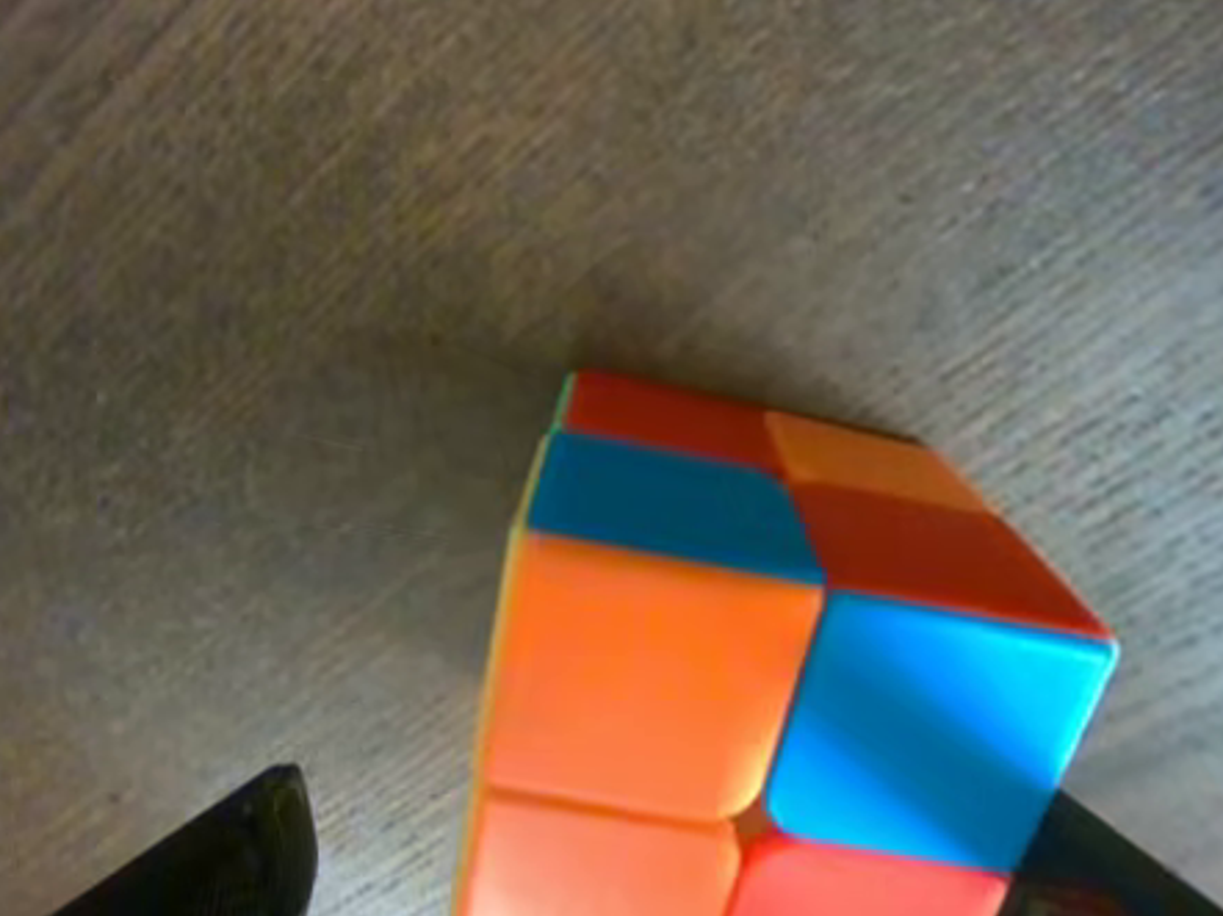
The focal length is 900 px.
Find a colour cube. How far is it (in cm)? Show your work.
Position in the image: (803, 665)
Edge pixels: (492, 672), (1061, 771)
Apparent size = sqrt((1061 - 492)^2 + (771 - 672)^2) = 578 px
Physical size ≈ 4.8 cm
Depth = focal length * physical size / apparent size = 900 * 4.8 / 578 = 7.5 cm
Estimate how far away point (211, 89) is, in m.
0.104
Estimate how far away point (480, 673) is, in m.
0.132
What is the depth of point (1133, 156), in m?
0.105
